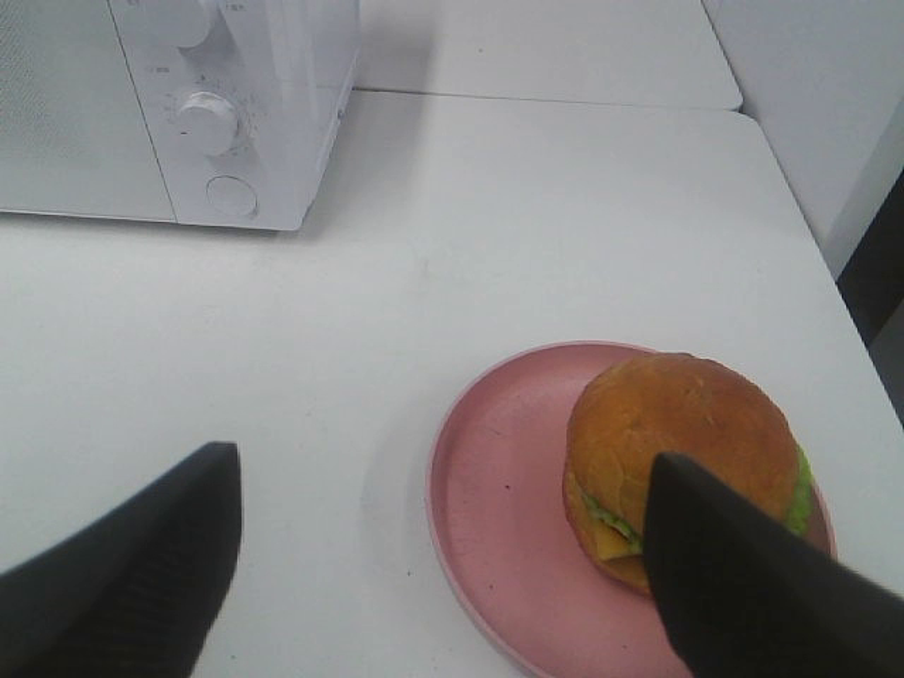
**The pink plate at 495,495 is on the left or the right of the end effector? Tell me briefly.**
My answer: right.

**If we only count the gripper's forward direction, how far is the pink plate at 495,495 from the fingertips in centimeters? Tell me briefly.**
Approximately 22.4 centimetres.

